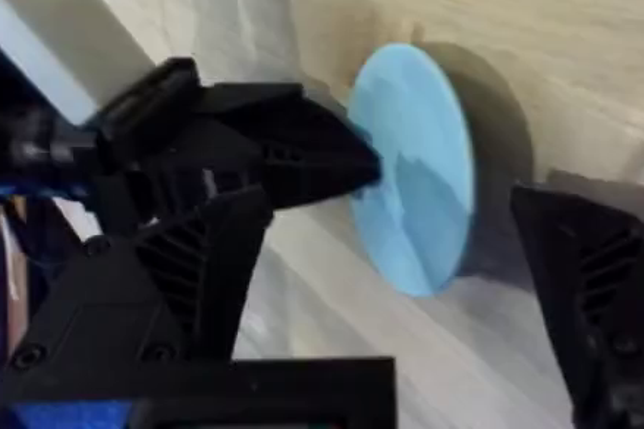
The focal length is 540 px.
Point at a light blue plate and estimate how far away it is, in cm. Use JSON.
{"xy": [412, 210], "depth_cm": 24.9}
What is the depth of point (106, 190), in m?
0.245
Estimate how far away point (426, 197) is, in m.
0.237
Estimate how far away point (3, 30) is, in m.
0.233
